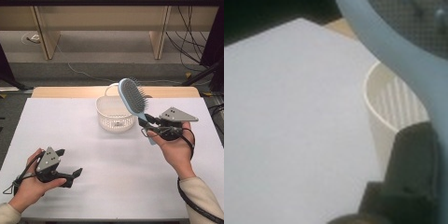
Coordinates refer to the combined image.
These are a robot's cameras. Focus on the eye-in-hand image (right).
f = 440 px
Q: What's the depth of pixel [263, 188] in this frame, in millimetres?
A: 364
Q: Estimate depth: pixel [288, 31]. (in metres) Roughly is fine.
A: 0.61
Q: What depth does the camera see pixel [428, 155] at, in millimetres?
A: 86
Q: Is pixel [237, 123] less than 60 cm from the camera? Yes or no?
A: Yes.
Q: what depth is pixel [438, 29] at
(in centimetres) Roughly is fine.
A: 9
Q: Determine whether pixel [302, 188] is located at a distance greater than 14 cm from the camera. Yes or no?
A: Yes.
